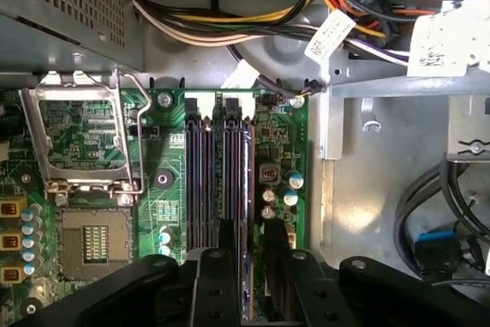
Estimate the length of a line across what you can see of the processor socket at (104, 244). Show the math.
Actual size ≈ 4.0 cm
Edge pixels: (60, 244), (131, 244)
Apparent size = 131 − 60 = 71 px
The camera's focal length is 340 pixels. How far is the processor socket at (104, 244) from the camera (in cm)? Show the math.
Depth = focal length × actual size / apparent size = 340 × 4.0 / 71 = 19.2 cm
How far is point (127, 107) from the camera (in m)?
0.180
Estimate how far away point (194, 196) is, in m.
0.183
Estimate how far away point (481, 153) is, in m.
0.148
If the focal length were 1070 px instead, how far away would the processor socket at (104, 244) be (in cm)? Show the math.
Depth = focal length × actual size / apparent size = 1070 × 4.0 / 71 = 60.3 cm
